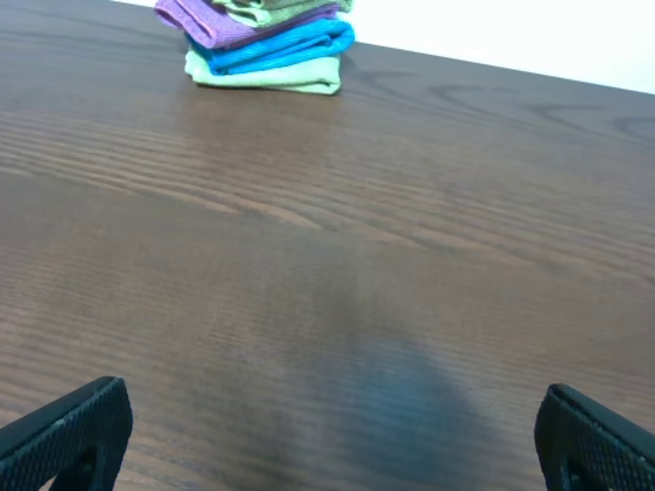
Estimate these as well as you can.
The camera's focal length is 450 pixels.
the cloth at (310,77) z distance from camera (centimetres) = 44.5
required lateral move for the cloth at (310,77) = left
